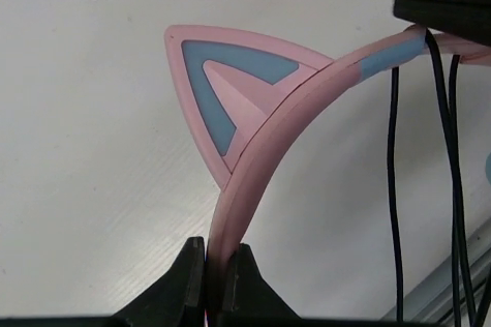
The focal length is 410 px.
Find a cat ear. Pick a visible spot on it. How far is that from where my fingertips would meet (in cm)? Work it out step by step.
Where the fingertips would meet: at (221, 250), depth ≈ 14.9 cm
Cat ear: at (234, 76), depth ≈ 12.4 cm
Forward = object depth − fingertip depth = 12.4 − 14.9 = -2.5 cm
Right of the fingertips ≈ 0.5 cm
Down from the fingertips ≈ -5.6 cm
Straight-line distance = √(forward² + right² + down²) = √((-2.5)² + 0.5² + (-5.6)²) = 6.2 cm
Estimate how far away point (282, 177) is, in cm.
35.7
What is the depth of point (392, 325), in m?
0.034
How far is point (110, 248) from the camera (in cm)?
37.2
